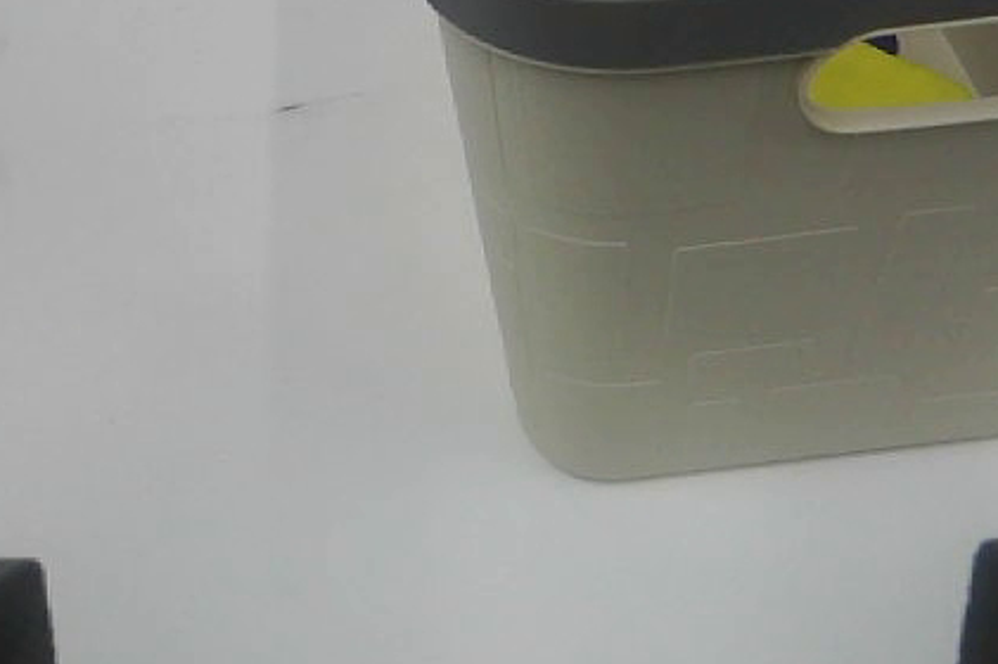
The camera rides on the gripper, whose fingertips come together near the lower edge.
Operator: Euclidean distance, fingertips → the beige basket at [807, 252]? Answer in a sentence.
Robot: From the fingertips, the distance to the beige basket at [807, 252] comes to 214 mm.
